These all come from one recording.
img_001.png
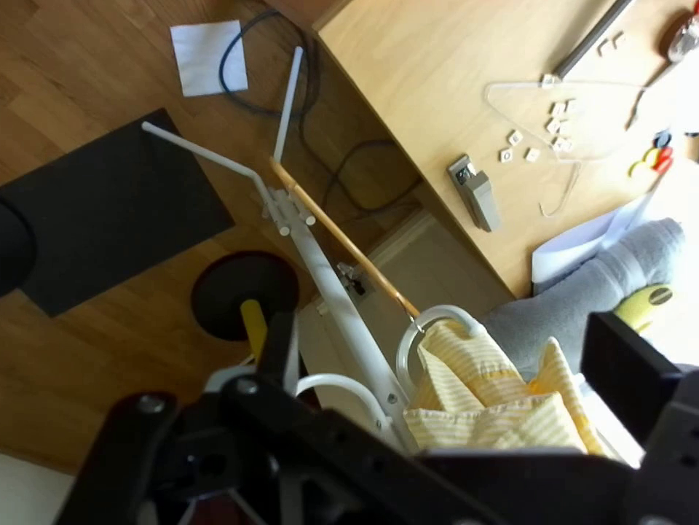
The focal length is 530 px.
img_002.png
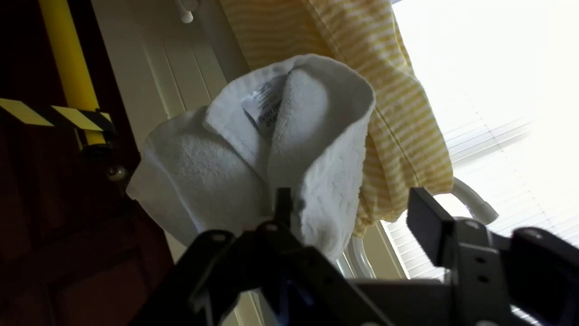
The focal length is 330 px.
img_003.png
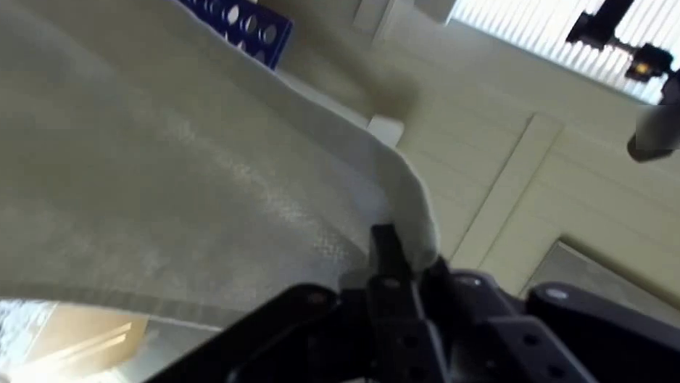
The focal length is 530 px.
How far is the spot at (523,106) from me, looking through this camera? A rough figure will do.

Approximately 62 inches.

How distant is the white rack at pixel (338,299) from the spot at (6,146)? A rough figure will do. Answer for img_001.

Approximately 39 inches.

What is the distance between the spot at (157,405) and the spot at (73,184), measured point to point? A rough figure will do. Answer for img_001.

Approximately 57 inches.

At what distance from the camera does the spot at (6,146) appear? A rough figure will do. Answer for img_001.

Approximately 50 inches.

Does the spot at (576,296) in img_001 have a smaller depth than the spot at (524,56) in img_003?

Yep.

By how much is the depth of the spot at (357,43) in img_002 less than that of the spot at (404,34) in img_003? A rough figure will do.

56 inches.

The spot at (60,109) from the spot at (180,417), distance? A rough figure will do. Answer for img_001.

Approximately 54 inches.

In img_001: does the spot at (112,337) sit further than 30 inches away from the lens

Yep.

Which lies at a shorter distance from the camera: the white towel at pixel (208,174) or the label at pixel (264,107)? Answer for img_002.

The white towel.

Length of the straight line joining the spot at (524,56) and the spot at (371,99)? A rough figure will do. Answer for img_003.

Approximately 19 inches.

